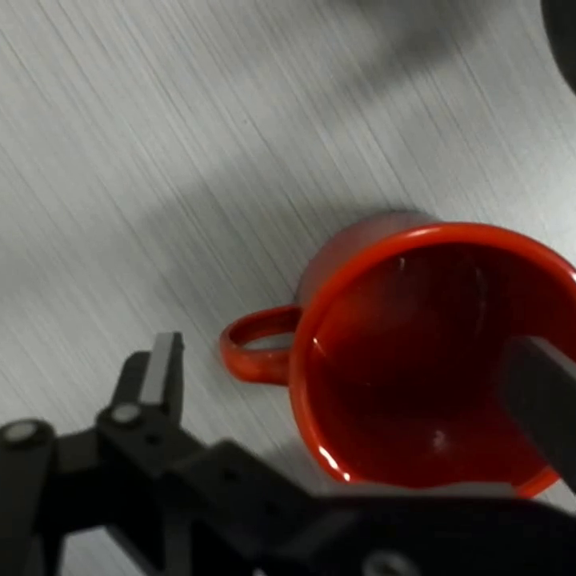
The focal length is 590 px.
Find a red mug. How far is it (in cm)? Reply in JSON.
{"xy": [423, 289], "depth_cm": 24.1}
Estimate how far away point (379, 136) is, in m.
0.231
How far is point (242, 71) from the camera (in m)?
0.231
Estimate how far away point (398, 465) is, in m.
0.197
